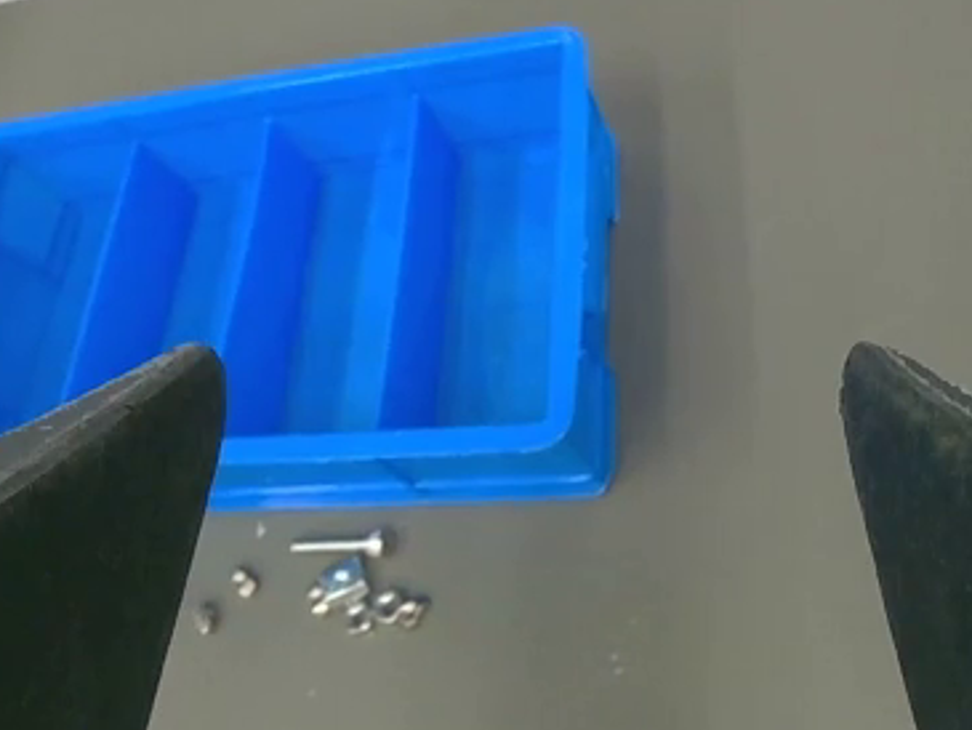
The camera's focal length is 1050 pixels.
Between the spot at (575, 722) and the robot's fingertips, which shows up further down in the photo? The spot at (575, 722)
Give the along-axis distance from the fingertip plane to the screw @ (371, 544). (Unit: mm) 111 mm
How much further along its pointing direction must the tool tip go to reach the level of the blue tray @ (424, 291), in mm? 216 mm
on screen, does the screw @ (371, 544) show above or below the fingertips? Below
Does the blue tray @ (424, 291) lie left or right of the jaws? Left
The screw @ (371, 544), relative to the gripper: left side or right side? Left
